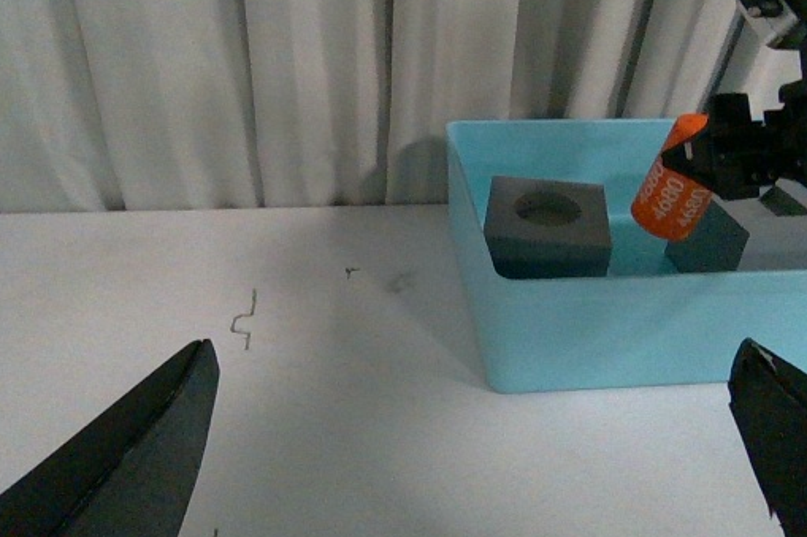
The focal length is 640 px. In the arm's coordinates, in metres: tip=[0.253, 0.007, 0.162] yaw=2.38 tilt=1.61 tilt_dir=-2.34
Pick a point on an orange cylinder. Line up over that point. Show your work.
Orange cylinder: pixel (671, 197)
Spot straight below the gripper: below the image
Gap right in the image: about 0.161 m
Gap up in the image: about 0.267 m
Image right, in the arm's axes = (cos(yaw), sin(yaw)) = (cos(2.38), sin(2.38)) = (-0.724, 0.690)
Image up, in the arm's axes = (-sin(yaw), cos(yaw)) = (-0.690, -0.724)
Move = gap right * image right + gap up * image up = 0.161 * (-0.724, 0.690) + 0.267 * (-0.690, -0.724) = (-0.301, -0.082) m
Target = tip + move = (0.253, 0.007) + (-0.301, -0.082) = (-0.048, -0.075) m
Distance to move = sqrt((-0.301)^2 + (-0.082)^2) = 0.312 m
Already lined up (within 0.02 m)? 0.312 >= 0.02, so no
